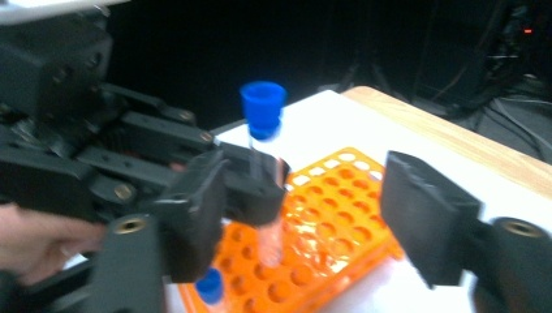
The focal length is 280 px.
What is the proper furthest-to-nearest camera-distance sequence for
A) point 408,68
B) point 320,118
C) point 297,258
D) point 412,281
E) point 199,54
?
1. point 408,68
2. point 199,54
3. point 320,118
4. point 412,281
5. point 297,258

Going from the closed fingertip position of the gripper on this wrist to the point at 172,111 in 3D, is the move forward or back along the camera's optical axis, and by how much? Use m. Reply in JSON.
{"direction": "forward", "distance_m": 0.053}

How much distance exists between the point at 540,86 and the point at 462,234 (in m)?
2.228

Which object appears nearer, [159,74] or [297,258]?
[297,258]

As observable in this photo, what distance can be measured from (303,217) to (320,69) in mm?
1345

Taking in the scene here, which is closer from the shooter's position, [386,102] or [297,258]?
[297,258]

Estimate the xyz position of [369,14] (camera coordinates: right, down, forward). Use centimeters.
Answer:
(44.3, -66.6, 133.1)

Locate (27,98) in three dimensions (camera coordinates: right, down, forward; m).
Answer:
(-0.102, -0.024, 0.115)

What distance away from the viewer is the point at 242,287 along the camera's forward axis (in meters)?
0.229

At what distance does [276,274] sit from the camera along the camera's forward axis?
0.233 metres

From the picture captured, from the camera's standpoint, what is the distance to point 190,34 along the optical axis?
95.7 centimetres

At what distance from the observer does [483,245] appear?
62 millimetres

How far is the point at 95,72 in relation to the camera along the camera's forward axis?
0.145 m

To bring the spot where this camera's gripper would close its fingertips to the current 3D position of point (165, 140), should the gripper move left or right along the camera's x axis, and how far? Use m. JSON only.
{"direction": "left", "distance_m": 0.067}

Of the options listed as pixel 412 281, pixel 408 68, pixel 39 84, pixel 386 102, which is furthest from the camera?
pixel 408 68

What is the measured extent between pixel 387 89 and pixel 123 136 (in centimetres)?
156.7

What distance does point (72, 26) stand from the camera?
13.0 cm

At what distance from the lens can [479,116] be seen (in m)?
1.510

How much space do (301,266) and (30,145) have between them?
199 millimetres

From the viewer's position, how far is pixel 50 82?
4.66 inches

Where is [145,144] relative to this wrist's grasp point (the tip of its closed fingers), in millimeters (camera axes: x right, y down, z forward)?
(-79, -13, 41)

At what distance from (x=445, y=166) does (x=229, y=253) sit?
0.306 m

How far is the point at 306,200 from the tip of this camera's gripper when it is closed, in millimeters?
188

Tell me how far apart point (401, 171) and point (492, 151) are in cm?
44.1

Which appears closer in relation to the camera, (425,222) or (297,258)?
(425,222)

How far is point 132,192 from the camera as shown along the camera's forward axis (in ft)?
0.370

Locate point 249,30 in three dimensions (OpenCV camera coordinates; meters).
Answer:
(-0.103, -0.494, 1.113)
